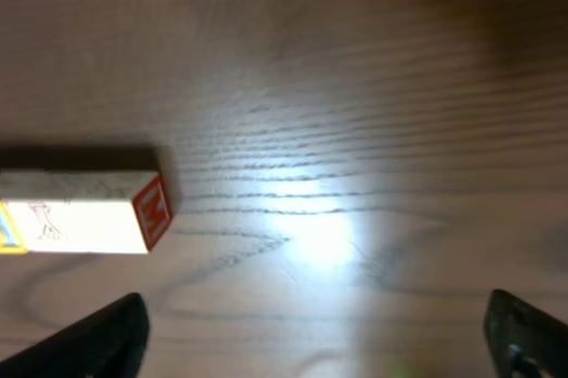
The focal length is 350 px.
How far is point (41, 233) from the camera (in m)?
0.165
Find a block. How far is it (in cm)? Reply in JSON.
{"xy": [37, 211], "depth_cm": 15.9}
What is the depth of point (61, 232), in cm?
16.4
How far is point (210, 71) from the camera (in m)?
0.154
